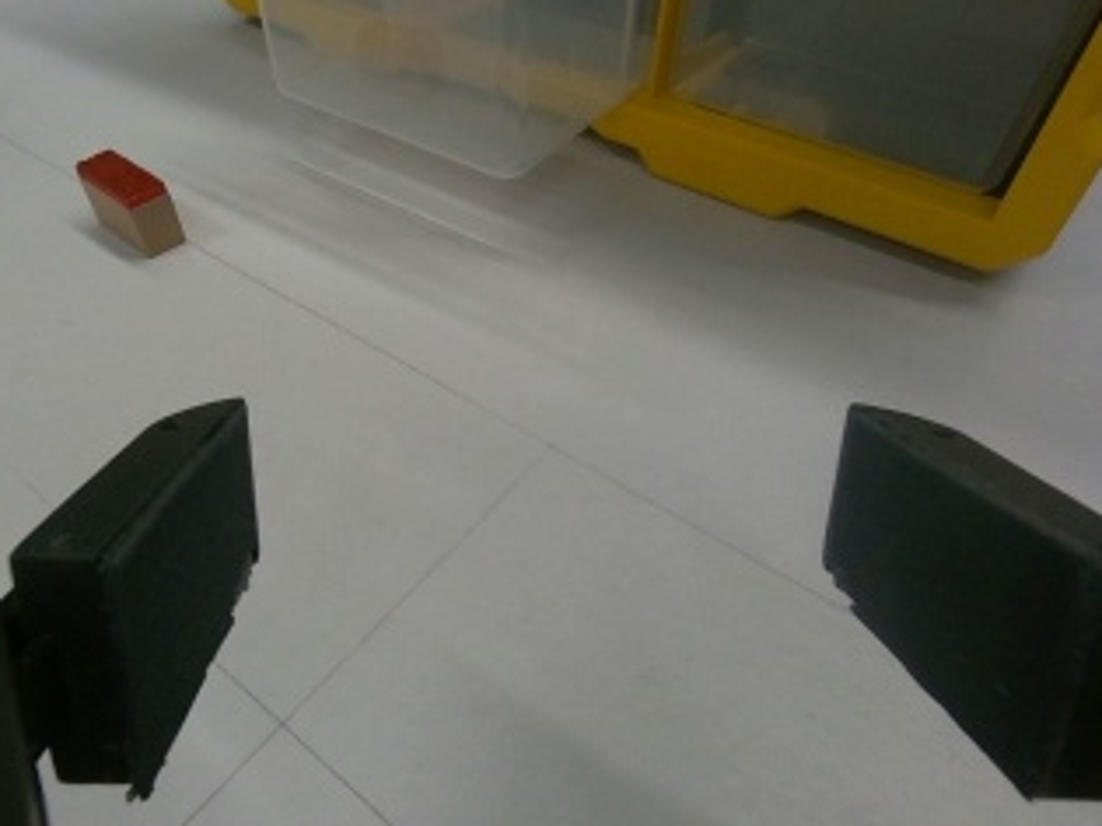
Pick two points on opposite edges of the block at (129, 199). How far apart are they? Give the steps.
Physical span ≈ 4.0 cm
Endpoints: (106, 152), (156, 252)
Span in pixels = √((156 − 106)² + (252 − 152)²) = 112 px
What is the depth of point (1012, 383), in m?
0.215
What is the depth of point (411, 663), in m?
0.161
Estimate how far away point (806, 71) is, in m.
0.245
